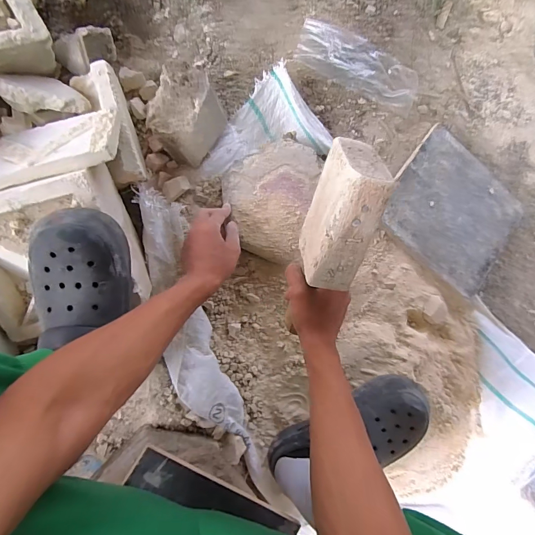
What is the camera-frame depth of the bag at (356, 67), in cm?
66.8
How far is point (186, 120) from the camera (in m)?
0.52
